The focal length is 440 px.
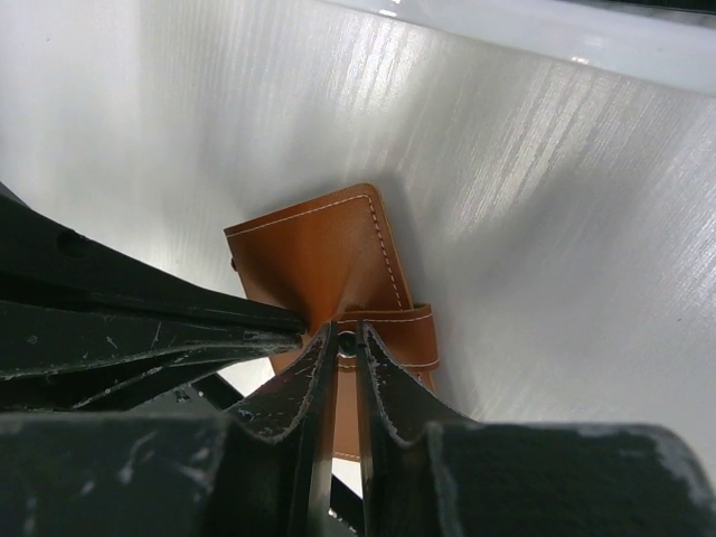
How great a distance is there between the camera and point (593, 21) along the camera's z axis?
10.3 cm

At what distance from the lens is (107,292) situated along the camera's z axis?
123 millimetres

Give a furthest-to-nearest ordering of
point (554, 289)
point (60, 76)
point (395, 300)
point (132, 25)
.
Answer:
point (60, 76) > point (132, 25) > point (395, 300) > point (554, 289)

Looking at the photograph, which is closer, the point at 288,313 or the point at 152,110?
the point at 288,313

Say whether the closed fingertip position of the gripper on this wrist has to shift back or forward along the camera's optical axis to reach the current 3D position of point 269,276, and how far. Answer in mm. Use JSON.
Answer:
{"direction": "forward", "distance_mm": 26}

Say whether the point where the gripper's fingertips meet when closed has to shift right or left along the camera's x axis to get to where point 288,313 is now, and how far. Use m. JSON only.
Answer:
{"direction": "left", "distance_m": 0.022}

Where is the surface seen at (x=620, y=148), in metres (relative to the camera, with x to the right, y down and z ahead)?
(0.065, -0.031, 0.107)

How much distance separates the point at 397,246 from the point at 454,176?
0.032m

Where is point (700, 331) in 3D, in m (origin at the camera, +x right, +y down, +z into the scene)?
(0.087, 0.015, 0.109)

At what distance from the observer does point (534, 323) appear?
133mm

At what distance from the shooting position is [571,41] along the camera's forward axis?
0.349 feet

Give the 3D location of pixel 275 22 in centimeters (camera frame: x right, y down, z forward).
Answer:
(-2.9, -8.7, 15.2)

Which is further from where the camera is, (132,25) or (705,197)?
(132,25)

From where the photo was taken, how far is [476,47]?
0.119m

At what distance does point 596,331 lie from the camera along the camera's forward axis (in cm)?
12.4

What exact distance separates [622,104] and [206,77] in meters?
0.151

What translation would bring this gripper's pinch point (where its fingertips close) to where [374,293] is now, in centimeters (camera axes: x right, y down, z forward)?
(0.9, -1.3, 0.4)

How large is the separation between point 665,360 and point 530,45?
0.090m

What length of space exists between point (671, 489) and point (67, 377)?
161mm

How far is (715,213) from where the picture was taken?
10.1cm

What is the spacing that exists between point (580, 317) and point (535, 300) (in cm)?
1.3

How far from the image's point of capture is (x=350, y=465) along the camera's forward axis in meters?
0.203

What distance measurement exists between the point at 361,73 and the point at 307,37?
25 mm

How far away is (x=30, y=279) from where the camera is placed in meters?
0.110

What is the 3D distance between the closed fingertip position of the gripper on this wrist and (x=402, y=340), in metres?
0.019

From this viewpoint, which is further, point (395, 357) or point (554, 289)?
point (395, 357)

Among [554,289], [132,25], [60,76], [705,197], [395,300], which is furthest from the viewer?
[60,76]
